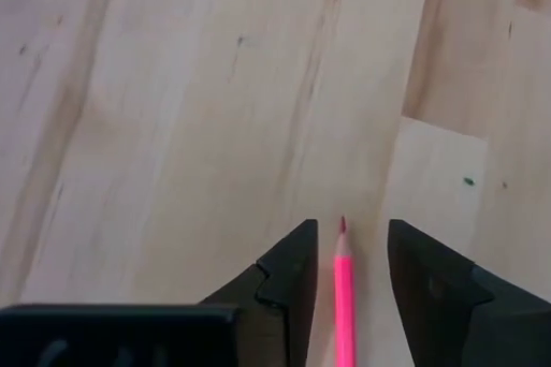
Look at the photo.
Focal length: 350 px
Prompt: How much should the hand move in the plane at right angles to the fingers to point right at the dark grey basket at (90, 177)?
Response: No dark grey basket in view, so I can't say.

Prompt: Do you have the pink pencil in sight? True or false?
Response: true

